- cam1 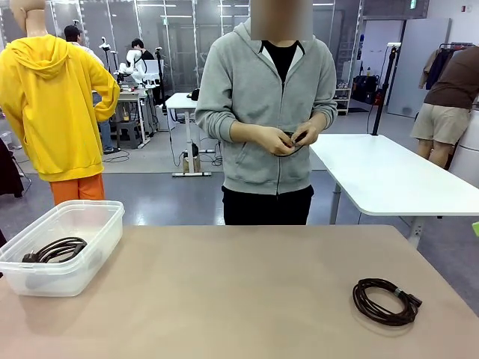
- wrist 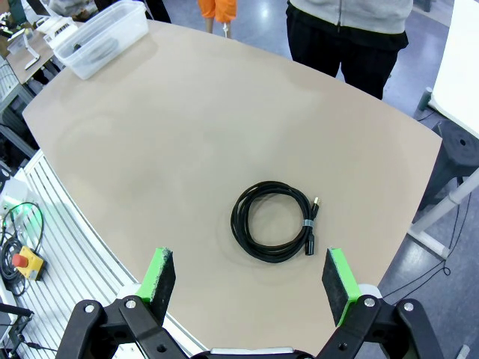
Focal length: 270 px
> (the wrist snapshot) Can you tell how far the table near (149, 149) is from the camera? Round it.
Depth: 0.56 m.
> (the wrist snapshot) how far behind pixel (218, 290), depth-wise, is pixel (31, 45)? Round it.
Depth difference is 1.07 m.
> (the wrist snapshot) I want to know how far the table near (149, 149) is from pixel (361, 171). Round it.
About 0.43 m, straight-line.
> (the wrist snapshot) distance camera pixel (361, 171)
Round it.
0.47 m.
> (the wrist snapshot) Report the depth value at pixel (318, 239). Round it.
It's about 0.43 m away.
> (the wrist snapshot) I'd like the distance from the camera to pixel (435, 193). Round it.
Roughly 1.17 m.
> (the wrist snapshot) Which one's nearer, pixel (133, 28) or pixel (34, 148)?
Going with pixel (133, 28).
